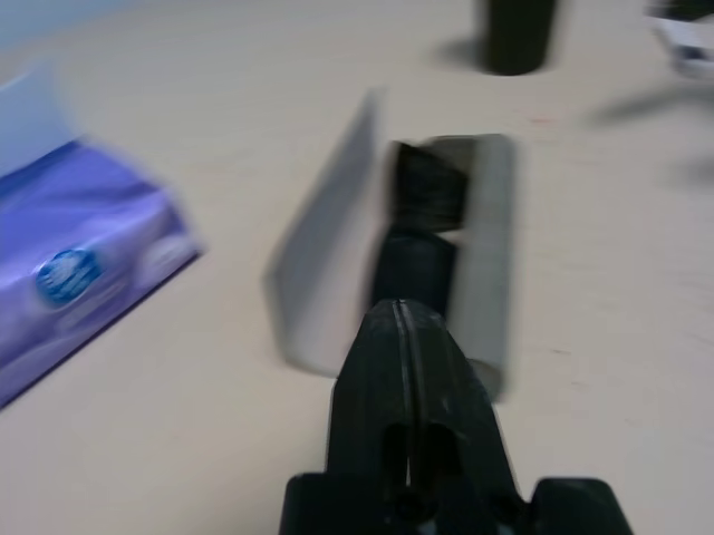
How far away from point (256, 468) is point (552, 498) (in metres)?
0.119

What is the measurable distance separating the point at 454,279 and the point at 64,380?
7.06 inches

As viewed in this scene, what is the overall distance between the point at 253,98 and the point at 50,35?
67.3cm

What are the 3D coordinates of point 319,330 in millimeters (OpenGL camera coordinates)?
(-18, -26, -191)

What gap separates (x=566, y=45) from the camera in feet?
1.268

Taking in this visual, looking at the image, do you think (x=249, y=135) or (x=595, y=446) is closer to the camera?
(x=595, y=446)

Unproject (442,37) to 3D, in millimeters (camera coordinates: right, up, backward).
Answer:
(85, 245, -449)

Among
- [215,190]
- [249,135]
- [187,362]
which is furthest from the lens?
[249,135]

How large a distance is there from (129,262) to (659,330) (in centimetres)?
23.1

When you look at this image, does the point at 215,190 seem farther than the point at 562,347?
Yes

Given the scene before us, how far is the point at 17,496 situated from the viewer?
0.157m

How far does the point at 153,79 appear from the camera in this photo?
1.605 feet

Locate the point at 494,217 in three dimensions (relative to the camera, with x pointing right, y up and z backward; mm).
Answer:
(60, 25, -196)

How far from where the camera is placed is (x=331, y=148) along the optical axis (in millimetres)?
310

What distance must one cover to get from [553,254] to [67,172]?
0.233 m

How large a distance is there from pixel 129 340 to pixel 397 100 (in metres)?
0.265

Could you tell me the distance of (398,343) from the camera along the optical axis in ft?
0.309

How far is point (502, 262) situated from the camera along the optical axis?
17.7 cm

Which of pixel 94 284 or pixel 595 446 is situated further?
pixel 94 284

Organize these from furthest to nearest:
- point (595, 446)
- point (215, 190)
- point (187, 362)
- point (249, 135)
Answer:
1. point (249, 135)
2. point (215, 190)
3. point (187, 362)
4. point (595, 446)

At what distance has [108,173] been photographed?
205 mm

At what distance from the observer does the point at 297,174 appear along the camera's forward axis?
29.2cm

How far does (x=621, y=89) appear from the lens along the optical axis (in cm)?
31.3
